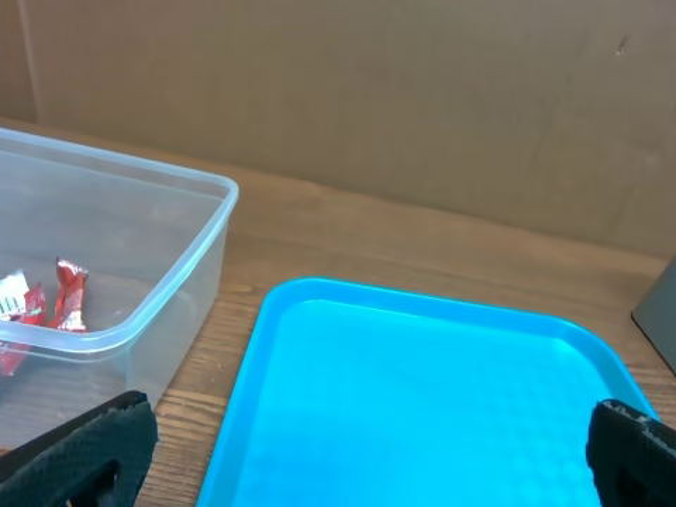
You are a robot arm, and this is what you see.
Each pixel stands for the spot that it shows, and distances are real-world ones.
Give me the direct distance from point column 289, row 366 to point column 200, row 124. 0.403 meters
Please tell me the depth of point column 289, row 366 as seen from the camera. 0.322 meters
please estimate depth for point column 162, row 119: 0.611 meters
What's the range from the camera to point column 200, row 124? 0.608 meters
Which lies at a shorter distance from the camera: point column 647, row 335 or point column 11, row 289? Point column 11, row 289
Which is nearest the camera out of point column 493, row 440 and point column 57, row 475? Point column 57, row 475
